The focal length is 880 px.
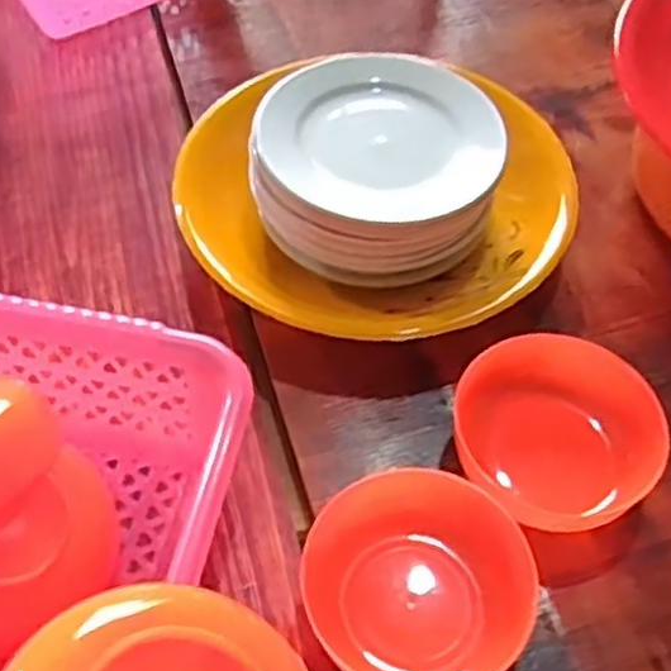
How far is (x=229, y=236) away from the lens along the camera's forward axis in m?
0.539

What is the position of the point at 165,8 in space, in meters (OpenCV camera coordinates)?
(-0.141, -0.271, 0.716)

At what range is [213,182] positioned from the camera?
0.547m

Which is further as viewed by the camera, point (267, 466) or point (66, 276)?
point (66, 276)

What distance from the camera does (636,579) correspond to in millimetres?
441

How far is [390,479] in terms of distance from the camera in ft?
1.403

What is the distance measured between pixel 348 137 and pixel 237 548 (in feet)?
0.790

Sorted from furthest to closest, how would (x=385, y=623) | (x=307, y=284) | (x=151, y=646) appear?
1. (x=307, y=284)
2. (x=385, y=623)
3. (x=151, y=646)

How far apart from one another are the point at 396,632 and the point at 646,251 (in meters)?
0.298

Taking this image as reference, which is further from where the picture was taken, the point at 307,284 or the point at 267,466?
the point at 307,284

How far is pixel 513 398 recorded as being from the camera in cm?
46.7

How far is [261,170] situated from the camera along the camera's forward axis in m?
0.509

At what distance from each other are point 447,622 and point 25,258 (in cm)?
33.8

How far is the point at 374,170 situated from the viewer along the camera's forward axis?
498 mm

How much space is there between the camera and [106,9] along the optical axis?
683 mm

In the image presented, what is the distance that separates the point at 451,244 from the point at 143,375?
19.2cm

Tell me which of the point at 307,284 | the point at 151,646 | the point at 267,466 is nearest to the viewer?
the point at 151,646

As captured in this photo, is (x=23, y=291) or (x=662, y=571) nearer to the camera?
(x=662, y=571)

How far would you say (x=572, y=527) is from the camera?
43.8 cm

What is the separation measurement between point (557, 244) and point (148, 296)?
0.249 meters

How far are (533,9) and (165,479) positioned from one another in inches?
20.13

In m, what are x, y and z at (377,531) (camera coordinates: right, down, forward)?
(0.020, 0.093, 0.422)

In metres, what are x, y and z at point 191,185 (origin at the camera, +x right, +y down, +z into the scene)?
(-0.090, -0.094, 0.546)
